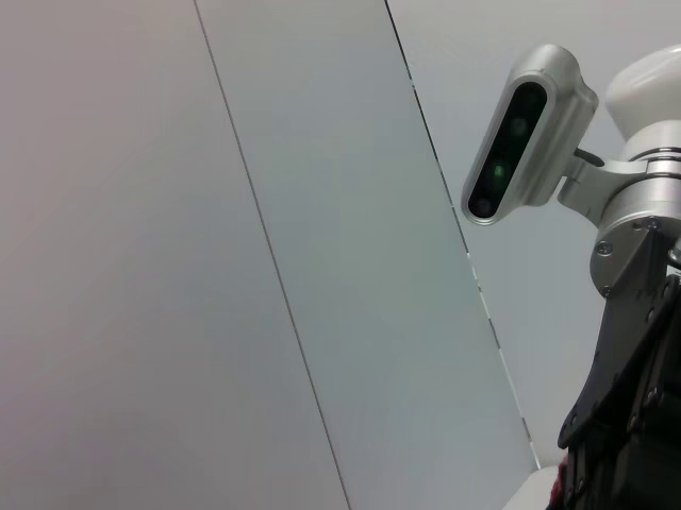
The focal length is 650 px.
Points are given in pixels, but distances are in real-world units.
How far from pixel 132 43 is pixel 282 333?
10.69 inches

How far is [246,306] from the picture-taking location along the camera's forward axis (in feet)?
1.774

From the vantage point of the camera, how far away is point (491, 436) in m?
0.806

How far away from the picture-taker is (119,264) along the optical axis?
45.6 cm

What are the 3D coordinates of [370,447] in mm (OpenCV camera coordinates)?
(35, 180, 616)

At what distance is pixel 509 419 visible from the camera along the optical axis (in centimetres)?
85.5

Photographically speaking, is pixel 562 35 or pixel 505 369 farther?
pixel 505 369

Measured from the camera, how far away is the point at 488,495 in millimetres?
760

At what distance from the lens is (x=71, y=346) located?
409 millimetres

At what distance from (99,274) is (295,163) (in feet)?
0.886

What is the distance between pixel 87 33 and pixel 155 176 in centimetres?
11.9

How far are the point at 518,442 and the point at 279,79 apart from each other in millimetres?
553

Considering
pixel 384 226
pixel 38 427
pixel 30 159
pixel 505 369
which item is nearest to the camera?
pixel 38 427

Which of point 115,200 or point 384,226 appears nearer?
point 115,200

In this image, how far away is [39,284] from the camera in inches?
15.96

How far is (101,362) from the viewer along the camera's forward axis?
0.422 m

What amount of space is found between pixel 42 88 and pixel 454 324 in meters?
0.548

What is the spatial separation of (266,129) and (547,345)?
1.563 ft

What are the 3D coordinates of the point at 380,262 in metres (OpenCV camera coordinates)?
(0.053, 0.006, 0.727)

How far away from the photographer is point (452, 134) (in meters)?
0.869

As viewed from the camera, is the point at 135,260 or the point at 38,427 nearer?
the point at 38,427

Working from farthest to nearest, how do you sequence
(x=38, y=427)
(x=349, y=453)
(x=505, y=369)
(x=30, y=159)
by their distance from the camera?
1. (x=505, y=369)
2. (x=349, y=453)
3. (x=30, y=159)
4. (x=38, y=427)

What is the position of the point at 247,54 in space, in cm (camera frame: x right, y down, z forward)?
(-8.6, -20.3, 65.0)
